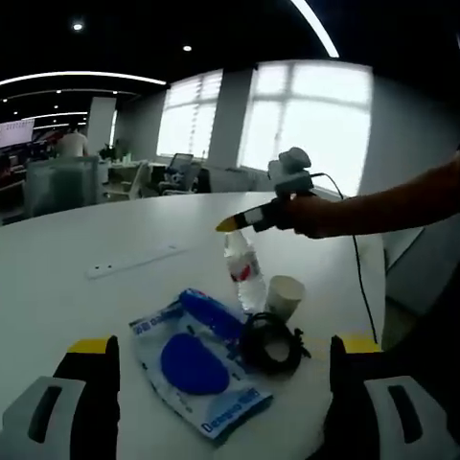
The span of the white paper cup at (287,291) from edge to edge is 0.062 metres.
